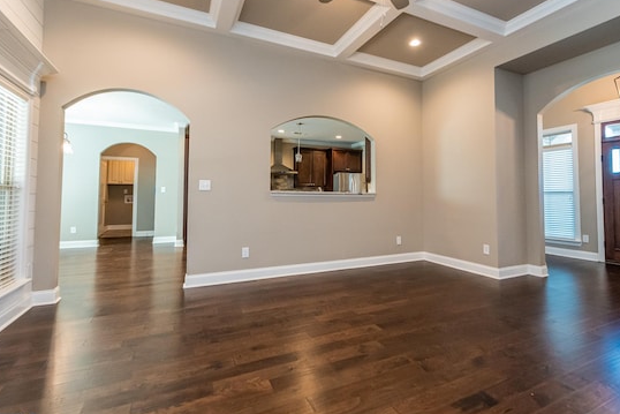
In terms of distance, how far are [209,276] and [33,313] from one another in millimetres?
1456

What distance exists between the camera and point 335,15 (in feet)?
10.5

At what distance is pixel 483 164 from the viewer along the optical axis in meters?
3.80

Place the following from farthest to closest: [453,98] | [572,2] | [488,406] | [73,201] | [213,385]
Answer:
1. [73,201]
2. [453,98]
3. [572,2]
4. [213,385]
5. [488,406]

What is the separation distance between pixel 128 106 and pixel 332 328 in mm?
5724

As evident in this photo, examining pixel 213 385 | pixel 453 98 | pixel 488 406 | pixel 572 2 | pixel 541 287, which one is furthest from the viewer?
pixel 453 98

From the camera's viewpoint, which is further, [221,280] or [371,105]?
[371,105]

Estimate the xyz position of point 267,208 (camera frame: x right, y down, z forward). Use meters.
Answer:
(-0.52, 0.00, 3.88)

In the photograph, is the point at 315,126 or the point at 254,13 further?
the point at 315,126

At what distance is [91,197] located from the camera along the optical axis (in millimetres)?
6941

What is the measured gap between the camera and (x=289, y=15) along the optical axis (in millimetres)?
3241

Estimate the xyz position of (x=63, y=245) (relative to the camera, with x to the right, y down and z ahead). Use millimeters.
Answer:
(-5120, 768, 6717)

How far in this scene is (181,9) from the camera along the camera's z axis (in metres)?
3.22

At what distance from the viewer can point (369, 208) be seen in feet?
14.6

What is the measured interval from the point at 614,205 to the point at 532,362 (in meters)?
4.38

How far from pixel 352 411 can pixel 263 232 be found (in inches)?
102

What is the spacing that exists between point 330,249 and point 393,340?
2.15m

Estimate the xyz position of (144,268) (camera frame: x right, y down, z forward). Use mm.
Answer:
(-2400, 879, 4622)

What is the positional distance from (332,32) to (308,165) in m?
5.61

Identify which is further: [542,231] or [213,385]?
[542,231]

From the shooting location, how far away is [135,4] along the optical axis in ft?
10.1

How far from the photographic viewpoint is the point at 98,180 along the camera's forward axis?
6945mm

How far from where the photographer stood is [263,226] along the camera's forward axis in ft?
12.7
